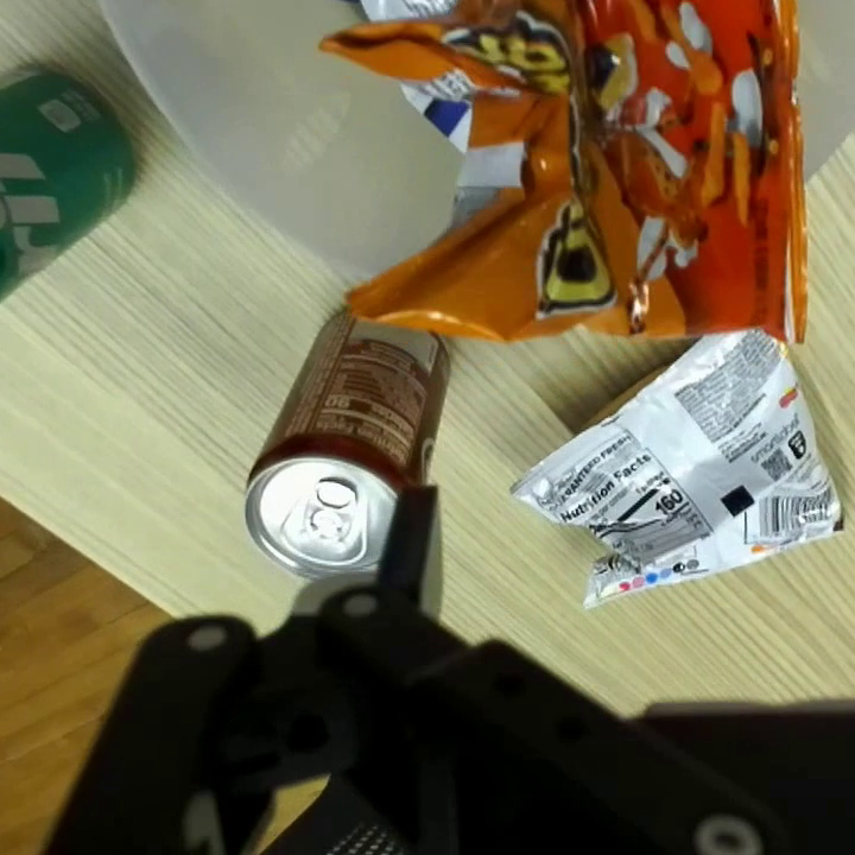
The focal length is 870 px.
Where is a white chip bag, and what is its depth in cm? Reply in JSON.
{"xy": [690, 479], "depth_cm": 35.6}
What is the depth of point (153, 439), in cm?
39.4
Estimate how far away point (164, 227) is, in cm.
33.5
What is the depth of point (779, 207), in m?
0.21
